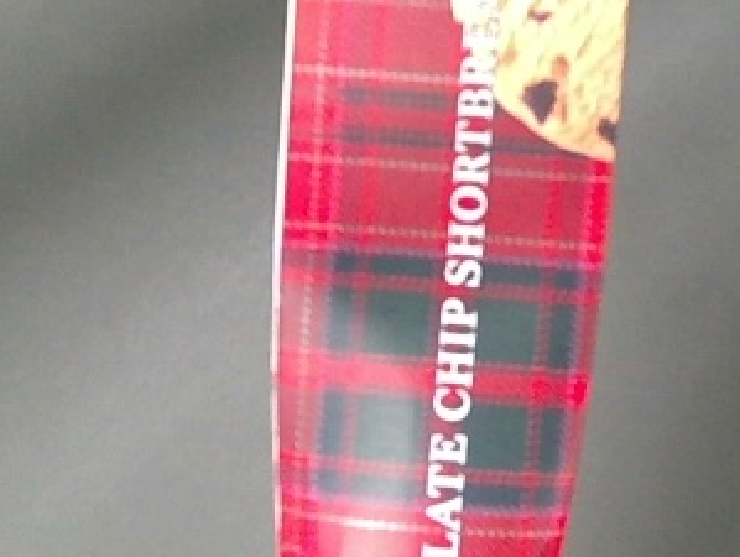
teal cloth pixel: Not in this picture.
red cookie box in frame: Y.
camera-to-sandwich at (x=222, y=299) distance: No sandwich in view.
